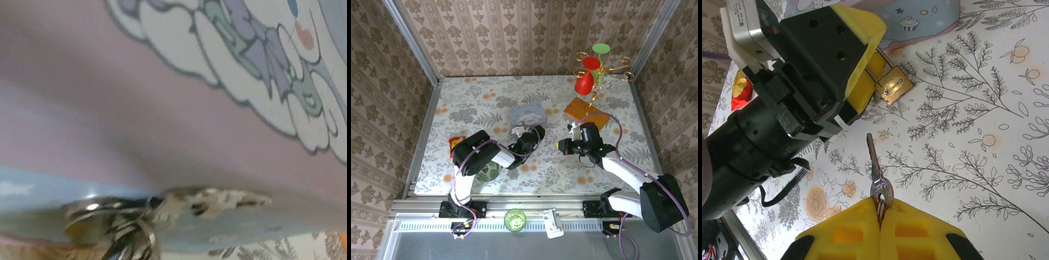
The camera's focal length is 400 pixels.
What's the camera's distance to the pale blue cartoon tin near (194,46) (cm)? Return JSON.
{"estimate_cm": 4.9}
is the spot at (317,10) closer than 15 cm to the camera
Return JSON.
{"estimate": true}
Find the real distance, not the image one, between the spot at (316,257) and the pale blue cartoon tin near (194,46). Give it in cm. Return JSON.
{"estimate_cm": 22.1}
In this picture, how far from the camera is the spot at (316,257) (cm)? Return JSON.
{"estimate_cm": 23.3}
Measure how far the spot at (194,123) and the spot at (303,58) are from each other. Give it in cm. Return JSON.
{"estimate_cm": 4.7}
